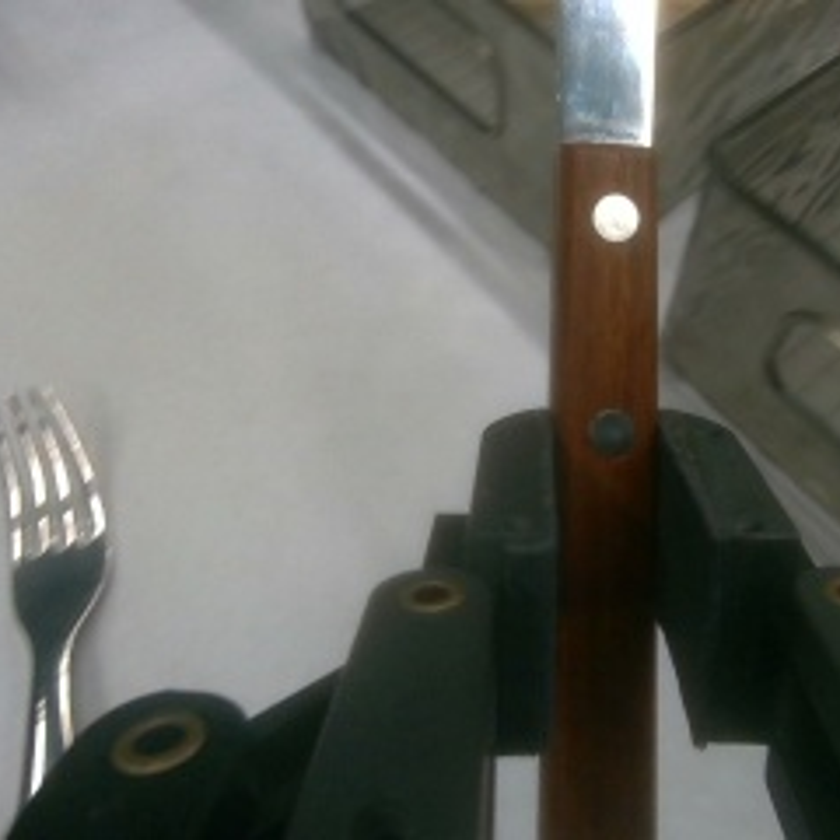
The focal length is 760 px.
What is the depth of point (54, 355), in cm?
22.2
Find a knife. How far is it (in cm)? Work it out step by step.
Position in the image: (603, 351)
Opposite edges: (554, 419), (656, 419)
Size in pixels = 656 - 554 = 102 px
Real size: about 1.2 cm
Depth = focal length * real size / size in pixels = 760 * 1.2 / 102 = 8.9 cm
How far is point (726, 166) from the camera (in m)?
0.157
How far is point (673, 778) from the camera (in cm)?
17.4
